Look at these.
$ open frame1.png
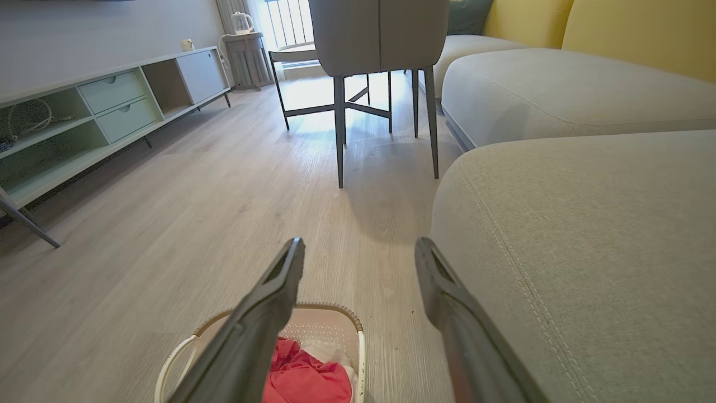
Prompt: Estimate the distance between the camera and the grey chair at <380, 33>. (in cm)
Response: 82.3 centimetres

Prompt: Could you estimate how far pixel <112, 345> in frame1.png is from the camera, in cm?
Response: 62.8 centimetres

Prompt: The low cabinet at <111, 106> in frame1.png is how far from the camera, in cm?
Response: 141.2 centimetres

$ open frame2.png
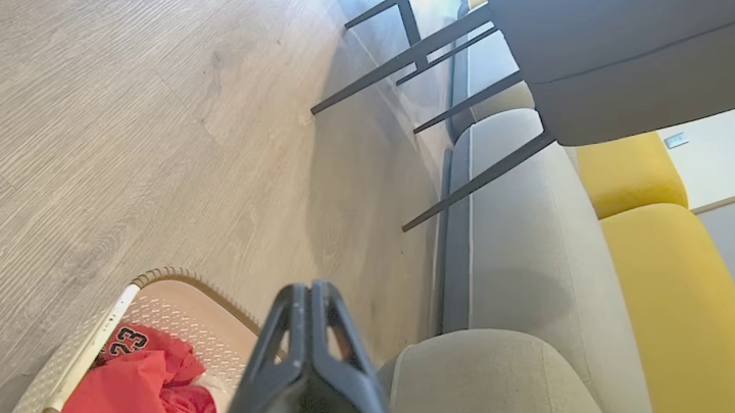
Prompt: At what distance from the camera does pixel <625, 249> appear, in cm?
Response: 196.1 centimetres

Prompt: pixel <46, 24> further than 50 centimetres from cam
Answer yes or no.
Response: yes

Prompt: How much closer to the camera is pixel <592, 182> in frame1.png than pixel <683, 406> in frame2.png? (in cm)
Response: 118.9 centimetres

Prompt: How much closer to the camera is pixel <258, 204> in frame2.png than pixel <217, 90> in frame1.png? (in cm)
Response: 145.6 centimetres

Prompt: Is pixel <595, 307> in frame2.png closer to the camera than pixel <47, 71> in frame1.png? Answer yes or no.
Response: yes

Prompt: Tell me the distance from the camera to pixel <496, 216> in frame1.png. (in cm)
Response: 33.2 centimetres

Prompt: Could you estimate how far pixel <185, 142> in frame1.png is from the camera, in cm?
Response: 190.8 centimetres

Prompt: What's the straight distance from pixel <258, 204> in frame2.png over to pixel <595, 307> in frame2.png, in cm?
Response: 75.7 centimetres

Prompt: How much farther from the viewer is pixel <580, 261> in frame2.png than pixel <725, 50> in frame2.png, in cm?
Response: 32.8 centimetres

